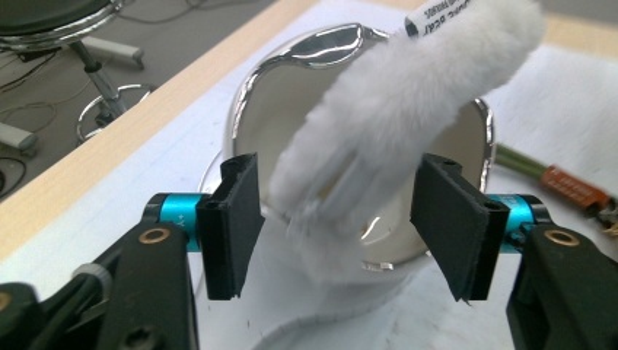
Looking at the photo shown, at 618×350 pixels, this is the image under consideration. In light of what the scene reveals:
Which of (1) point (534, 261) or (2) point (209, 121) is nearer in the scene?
(1) point (534, 261)

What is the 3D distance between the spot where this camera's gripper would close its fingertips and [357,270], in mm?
36

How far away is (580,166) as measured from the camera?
24.6 centimetres

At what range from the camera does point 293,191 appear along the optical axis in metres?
0.102

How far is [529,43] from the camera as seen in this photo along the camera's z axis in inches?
3.73

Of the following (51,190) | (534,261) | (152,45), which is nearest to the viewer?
(534,261)

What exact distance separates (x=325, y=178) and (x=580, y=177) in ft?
0.818

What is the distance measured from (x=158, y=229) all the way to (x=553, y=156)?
0.294 m

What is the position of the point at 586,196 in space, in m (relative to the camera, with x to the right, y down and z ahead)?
(0.187, 0.014, 0.212)

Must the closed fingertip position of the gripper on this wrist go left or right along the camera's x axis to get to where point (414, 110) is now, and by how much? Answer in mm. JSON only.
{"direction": "right", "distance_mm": 19}

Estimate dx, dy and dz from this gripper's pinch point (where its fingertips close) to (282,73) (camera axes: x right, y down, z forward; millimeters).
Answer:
(-23, -58, 45)

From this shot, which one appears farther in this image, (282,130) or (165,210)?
(282,130)

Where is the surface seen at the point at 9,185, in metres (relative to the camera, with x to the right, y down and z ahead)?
(-1.004, 0.037, 1.052)

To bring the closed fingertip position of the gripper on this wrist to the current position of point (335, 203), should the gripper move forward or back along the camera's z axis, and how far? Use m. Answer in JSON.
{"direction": "back", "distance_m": 0.017}

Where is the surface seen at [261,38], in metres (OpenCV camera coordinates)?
(-0.058, -0.165, 0.382)

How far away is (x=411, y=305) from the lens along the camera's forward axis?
18.8 cm

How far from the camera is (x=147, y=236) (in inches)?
2.73

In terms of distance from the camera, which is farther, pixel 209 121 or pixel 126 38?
pixel 126 38

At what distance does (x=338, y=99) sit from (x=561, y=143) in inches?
10.27

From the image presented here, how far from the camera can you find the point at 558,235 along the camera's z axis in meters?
0.070

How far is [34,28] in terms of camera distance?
68.1 centimetres

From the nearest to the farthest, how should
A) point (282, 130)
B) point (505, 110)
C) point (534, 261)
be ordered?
point (534, 261) < point (282, 130) < point (505, 110)

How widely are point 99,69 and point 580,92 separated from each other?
3.590ft

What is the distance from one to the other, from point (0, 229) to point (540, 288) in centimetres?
32.1

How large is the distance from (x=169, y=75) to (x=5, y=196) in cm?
73.8

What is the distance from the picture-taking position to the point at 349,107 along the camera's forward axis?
0.297 ft

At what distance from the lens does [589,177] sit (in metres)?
0.239
